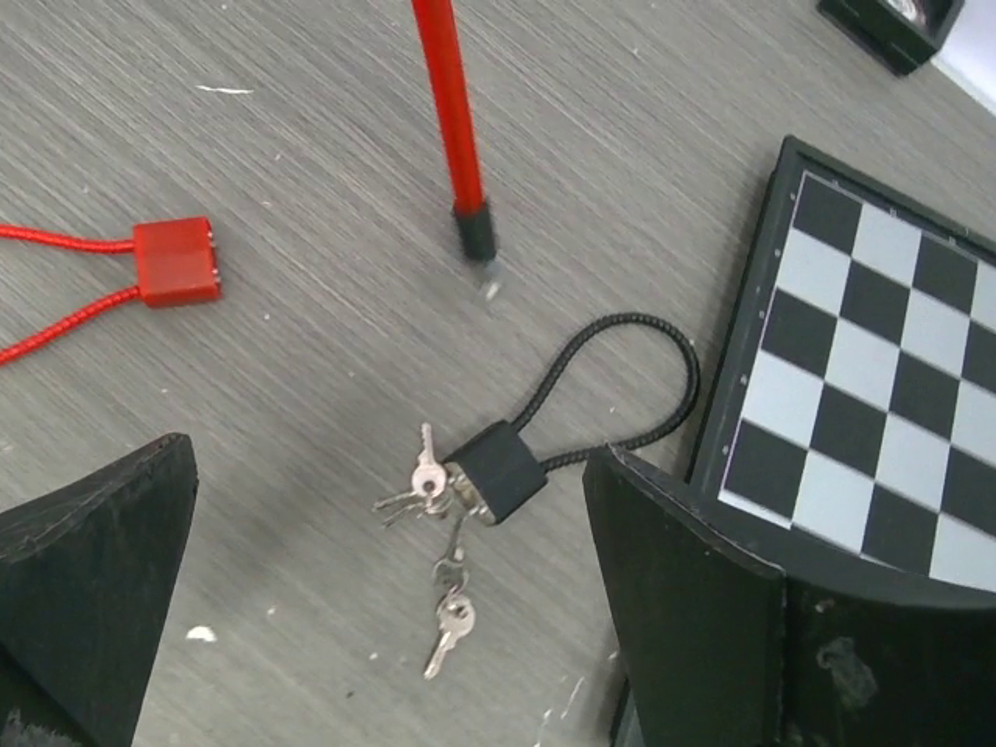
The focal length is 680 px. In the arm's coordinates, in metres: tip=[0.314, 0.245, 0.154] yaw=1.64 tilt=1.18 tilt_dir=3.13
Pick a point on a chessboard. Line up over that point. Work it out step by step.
Chessboard: pixel (876, 444)
Where the gripper would land: (335, 510)
Offset right in the image ≈ 0.251 m
Offset up in the image ≈ 0.033 m
Image right, in the arm's axes = (cos(yaw), sin(yaw)) = (cos(1.64), sin(1.64)) = (-0.069, 0.998)
Image up, in the arm's axes = (-sin(yaw), cos(yaw)) = (-0.998, -0.069)
Move = offset right * image right + offset up * image up = 0.251 * (-0.069, 0.998) + 0.033 * (-0.998, -0.069) = (-0.050, 0.248) m
New position = tip + move = (0.314, 0.245) + (-0.050, 0.248) = (0.264, 0.493) m
Distance to move = sqrt((-0.050)^2 + 0.248^2) = 0.253 m
Lined up before the move (within 0.02 m)? 0.253 >= 0.02, so no
